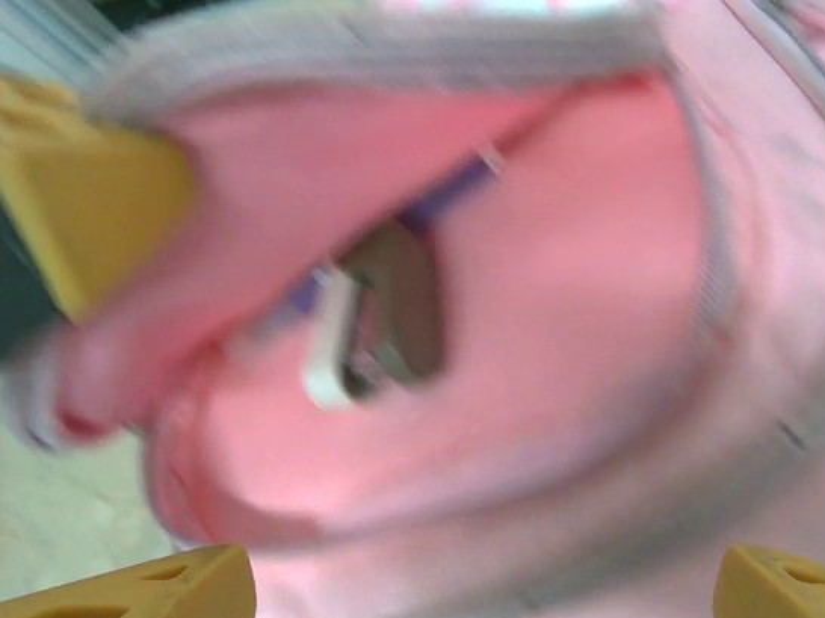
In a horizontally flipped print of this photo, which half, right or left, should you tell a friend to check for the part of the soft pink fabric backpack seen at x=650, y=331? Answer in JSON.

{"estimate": "left"}

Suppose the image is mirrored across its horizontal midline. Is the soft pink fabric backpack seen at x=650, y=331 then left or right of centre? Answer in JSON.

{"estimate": "right"}

